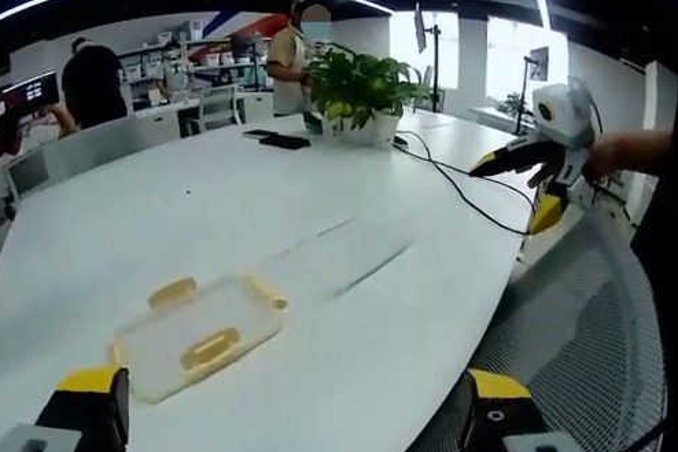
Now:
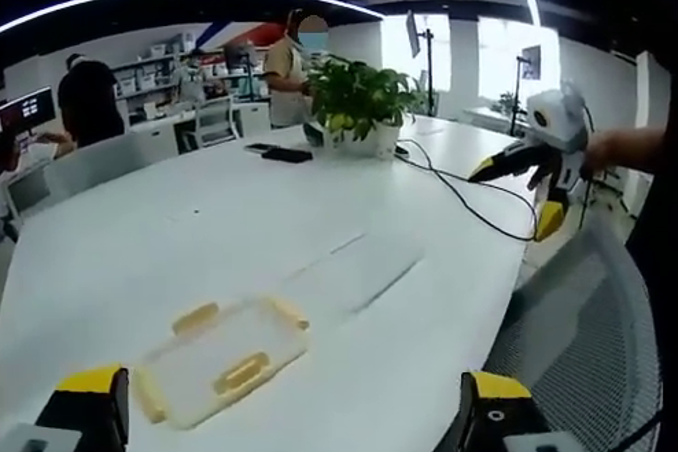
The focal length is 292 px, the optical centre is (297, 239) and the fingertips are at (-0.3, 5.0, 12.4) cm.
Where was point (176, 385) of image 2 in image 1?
[145, 357]
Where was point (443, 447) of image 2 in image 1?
[426, 439]
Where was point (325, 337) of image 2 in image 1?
[304, 317]
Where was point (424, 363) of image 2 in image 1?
[408, 350]
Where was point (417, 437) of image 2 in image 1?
[402, 429]
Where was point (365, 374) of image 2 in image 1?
[343, 357]
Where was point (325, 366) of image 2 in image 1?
[301, 346]
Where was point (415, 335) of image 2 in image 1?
[399, 321]
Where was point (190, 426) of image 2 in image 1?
[157, 400]
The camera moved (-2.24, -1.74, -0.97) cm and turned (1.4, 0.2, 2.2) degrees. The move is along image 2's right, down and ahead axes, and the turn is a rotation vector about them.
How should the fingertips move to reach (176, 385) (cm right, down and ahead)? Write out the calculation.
Match in image 1: (145, 357)
Lens distortion: too large to triangulate
Depth by eye ≈ 25.6 cm
Right of the camera ≈ -12.5 cm
Down from the camera ≈ 15.1 cm
From the fingertips = (right, down, depth) - fingertips = (-12.5, 15.1, 25.6) - (-0.3, 5.0, 12.4) = (-12.2, 10.1, 13.2) cm
Between the fingers? no
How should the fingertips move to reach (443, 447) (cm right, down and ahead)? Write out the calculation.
Match in image 1: (426, 439)
Lens distortion: too large to triangulate
Depth by eye ≈ 18.7 cm
Right of the camera ≈ 13.2 cm
Down from the camera ≈ 18.6 cm
From the fingertips = (right, down, depth) - fingertips = (13.2, 18.6, 18.7) - (-0.3, 5.0, 12.4) = (13.5, 13.6, 6.3) cm
Between the fingers? no
